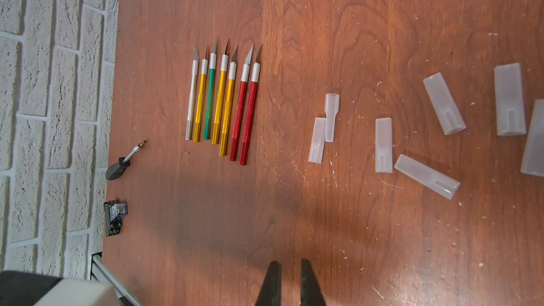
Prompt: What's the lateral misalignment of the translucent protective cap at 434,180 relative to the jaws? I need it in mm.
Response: Right 97 mm

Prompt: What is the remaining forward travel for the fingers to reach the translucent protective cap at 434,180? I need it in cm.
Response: ~6.8 cm

